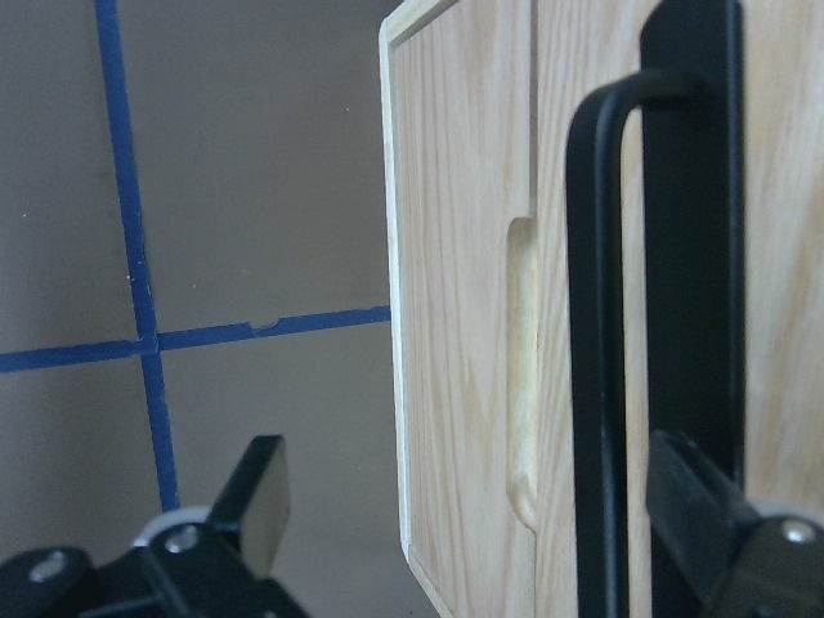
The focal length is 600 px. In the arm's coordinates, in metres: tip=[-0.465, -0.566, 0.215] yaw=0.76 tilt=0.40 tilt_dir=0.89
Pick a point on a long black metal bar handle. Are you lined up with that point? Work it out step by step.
Long black metal bar handle: at (594, 144)
Where the gripper would land: (312, 323)
Error right in the image ≈ 0.022 m
Error up in the image ≈ 0.077 m
Image right, in the arm's axes = (cos(yaw), sin(yaw)) = (cos(0.76), sin(0.76)) = (0.725, 0.689)
Image up, in the arm's axes = (-sin(yaw), cos(yaw)) = (-0.689, 0.725)
Move = error right * image right + error up * image up = 0.022 * (0.725, 0.689) + 0.077 * (-0.689, 0.725) = (-0.037, 0.071) m
New position = tip + move = (-0.465, -0.566) + (-0.037, 0.071) = (-0.502, -0.495) m
Length of the move = sqrt((-0.037)^2 + 0.071^2) = 0.080 m
Lined up (within 0.02 m)? 0.080 >= 0.02, so no
